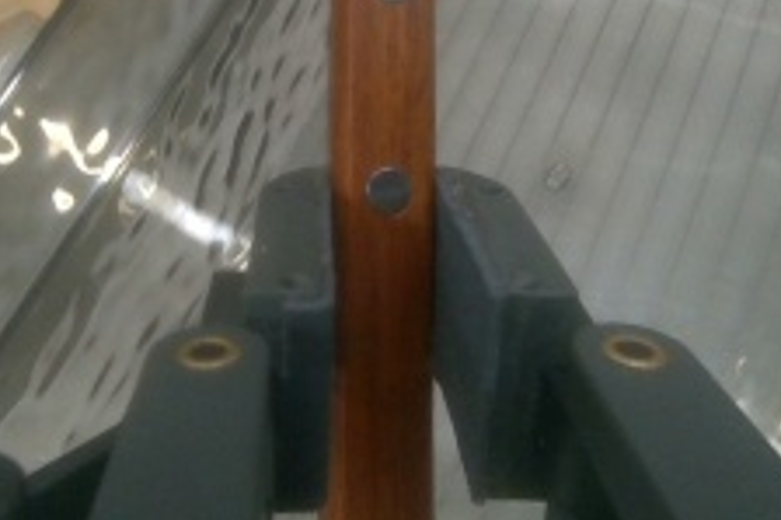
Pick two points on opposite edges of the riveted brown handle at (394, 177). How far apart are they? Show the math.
Physical span ≈ 1.1 cm
Edges: (332, 177), (433, 178)
Span in pixels = √((433 − 332)² + (178 − 177)²) = 101 px
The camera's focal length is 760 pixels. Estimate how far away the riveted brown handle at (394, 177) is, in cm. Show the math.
Distance from the camera = focal length × physical span ÷ span in pixels = 760 × 1.1 ÷ 101 = 8.3 cm
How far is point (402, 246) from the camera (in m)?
0.085
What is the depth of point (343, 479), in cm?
8.4
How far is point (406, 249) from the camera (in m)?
0.085
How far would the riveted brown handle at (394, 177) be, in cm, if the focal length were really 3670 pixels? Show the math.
Distance from the camera = focal length × physical span ÷ span in pixels = 3670 × 1.1 ÷ 101 = 40.0 cm
